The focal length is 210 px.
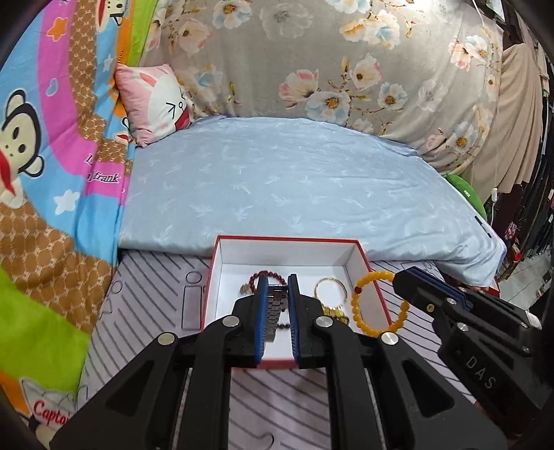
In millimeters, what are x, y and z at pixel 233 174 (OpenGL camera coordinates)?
(-110, 126, -516)

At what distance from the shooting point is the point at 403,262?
395 millimetres

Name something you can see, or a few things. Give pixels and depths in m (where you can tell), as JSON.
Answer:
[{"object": "metal link watch band", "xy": [273, 308]}, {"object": "pale blue quilt", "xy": [294, 179], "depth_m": 0.535}]

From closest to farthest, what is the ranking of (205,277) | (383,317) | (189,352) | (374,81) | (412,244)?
(189,352) → (383,317) → (205,277) → (412,244) → (374,81)

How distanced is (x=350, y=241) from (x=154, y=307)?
0.33 m

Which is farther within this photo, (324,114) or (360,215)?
(324,114)

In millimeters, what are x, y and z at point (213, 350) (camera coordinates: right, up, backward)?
(-23, -45, -64)

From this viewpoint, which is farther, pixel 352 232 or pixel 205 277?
pixel 352 232

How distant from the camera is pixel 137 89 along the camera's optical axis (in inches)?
20.34

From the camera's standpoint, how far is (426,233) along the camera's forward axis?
434 millimetres

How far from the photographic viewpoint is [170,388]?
0.165ft

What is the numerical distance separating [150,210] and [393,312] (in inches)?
19.18

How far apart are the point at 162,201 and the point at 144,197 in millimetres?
51

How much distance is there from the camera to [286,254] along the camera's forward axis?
0.34 metres

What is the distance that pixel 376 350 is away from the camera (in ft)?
0.21

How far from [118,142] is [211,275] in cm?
52.8

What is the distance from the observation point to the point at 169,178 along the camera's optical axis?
47.1 cm

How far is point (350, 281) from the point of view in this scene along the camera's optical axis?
34.6 cm
